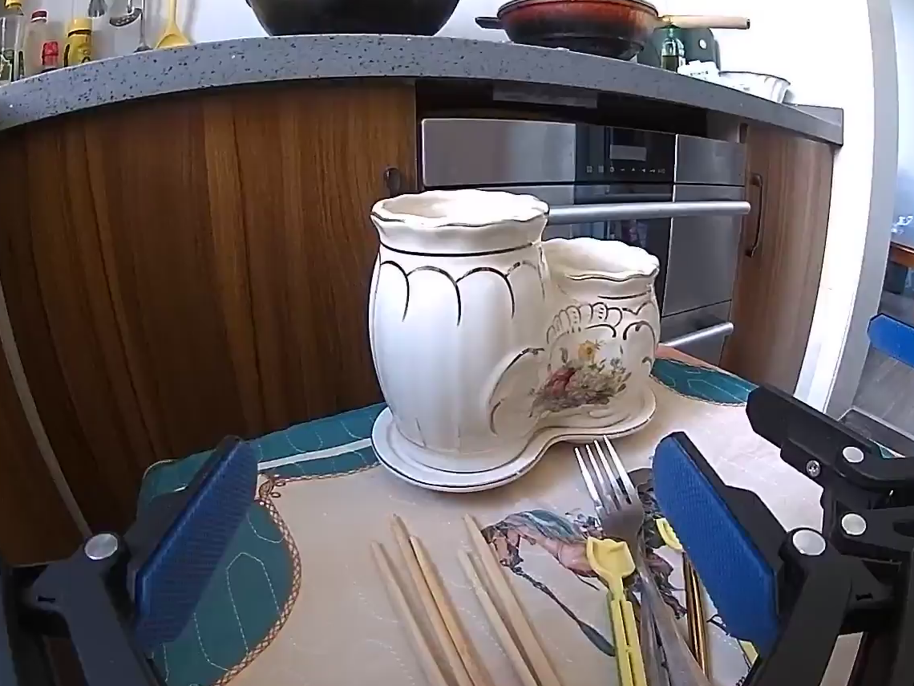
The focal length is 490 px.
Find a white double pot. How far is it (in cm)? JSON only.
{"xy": [497, 334], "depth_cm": 21.5}
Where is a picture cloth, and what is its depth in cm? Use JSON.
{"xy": [313, 647], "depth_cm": 16.2}
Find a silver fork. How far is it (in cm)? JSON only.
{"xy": [609, 486], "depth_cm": 25.9}
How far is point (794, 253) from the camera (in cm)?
89.3
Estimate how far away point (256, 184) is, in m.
0.444
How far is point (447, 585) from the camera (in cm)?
20.0
